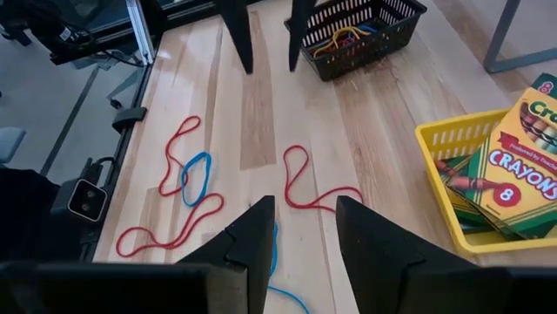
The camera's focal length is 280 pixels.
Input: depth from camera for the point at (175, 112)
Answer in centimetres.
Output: 44.8 cm
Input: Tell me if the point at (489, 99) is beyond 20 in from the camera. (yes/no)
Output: no
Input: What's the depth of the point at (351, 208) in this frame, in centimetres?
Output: 9.1 cm
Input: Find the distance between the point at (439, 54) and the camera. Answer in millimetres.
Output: 368 mm
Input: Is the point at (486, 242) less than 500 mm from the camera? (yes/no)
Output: yes
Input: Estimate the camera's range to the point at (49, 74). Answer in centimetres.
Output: 271.2 cm
